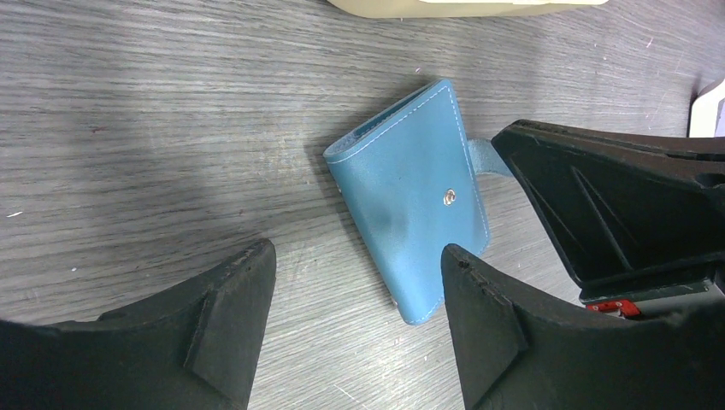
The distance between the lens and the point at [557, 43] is 9.6 inches.
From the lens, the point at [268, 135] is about 5.6 inches away.
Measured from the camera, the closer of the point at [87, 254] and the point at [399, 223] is the point at [87, 254].
